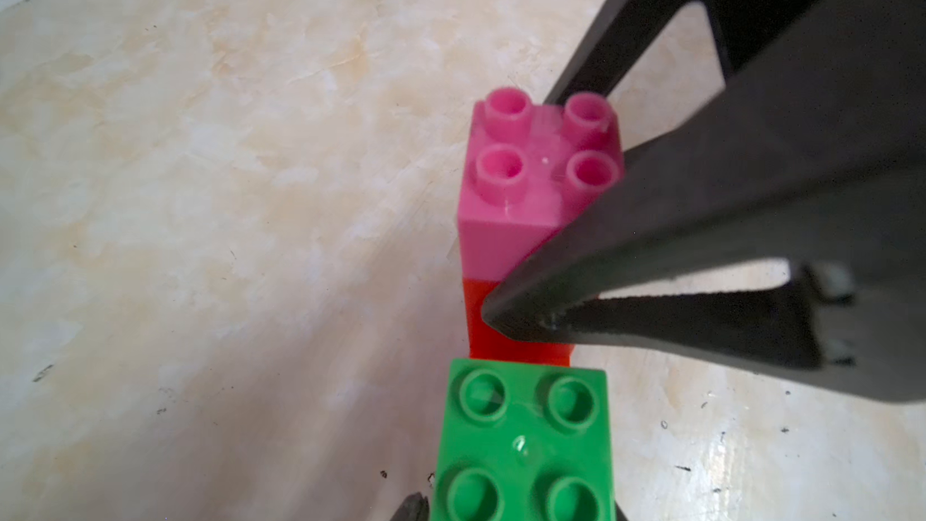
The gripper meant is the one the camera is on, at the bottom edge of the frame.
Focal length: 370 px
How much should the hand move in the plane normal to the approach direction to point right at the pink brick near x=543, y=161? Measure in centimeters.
Move 0.8cm to the right and 7.8cm up.
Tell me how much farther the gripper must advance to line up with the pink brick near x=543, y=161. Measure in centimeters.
The pink brick near x=543, y=161: 1.4cm.
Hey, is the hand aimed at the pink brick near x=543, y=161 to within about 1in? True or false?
False
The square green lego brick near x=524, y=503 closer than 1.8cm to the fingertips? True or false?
False
